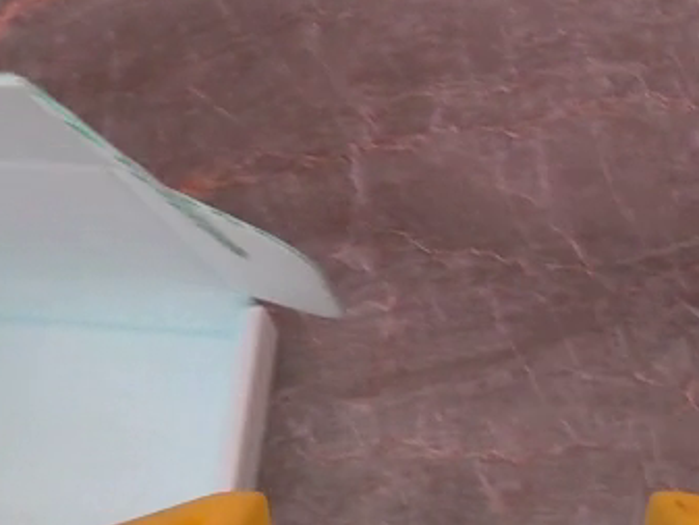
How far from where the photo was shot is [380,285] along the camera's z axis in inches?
11.44

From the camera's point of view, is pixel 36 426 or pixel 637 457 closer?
pixel 637 457

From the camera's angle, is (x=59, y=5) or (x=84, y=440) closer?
(x=84, y=440)

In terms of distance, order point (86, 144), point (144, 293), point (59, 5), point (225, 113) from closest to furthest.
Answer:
point (86, 144) < point (144, 293) < point (225, 113) < point (59, 5)

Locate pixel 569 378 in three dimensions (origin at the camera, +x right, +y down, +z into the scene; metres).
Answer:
(0.076, 0.040, 0.273)

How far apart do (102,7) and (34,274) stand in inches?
5.72

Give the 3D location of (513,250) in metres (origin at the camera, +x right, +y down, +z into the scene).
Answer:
(0.060, -0.005, 0.289)

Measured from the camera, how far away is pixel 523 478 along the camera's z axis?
0.870ft

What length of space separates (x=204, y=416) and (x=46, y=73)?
0.152 m

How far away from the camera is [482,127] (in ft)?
1.002

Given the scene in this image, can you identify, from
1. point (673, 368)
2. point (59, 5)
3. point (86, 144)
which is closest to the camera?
point (86, 144)

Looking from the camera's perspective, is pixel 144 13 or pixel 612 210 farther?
pixel 144 13

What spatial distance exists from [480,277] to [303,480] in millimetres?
91

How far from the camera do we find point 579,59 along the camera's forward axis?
31.0 centimetres

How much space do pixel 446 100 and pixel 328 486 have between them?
148 millimetres

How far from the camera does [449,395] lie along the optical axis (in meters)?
0.276

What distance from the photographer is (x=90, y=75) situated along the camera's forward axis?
0.329 m

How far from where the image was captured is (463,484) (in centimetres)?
26.7

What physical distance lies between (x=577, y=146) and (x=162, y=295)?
159mm

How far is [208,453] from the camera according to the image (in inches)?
10.93

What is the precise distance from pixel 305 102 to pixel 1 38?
0.127 metres

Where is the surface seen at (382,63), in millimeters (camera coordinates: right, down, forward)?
(14, -79, 318)

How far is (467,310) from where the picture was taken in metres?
0.284
